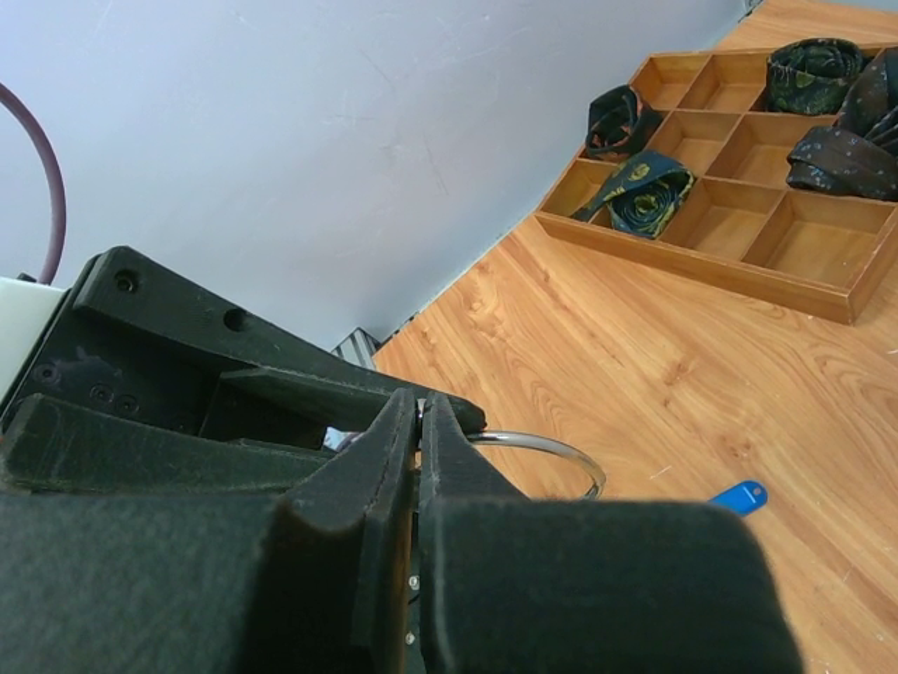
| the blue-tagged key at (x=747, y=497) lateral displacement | 244 millimetres to the right |
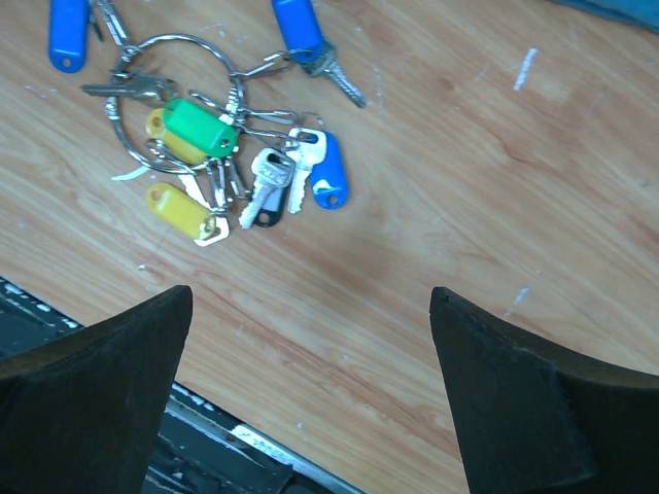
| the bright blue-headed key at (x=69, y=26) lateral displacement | 148 millimetres to the left |
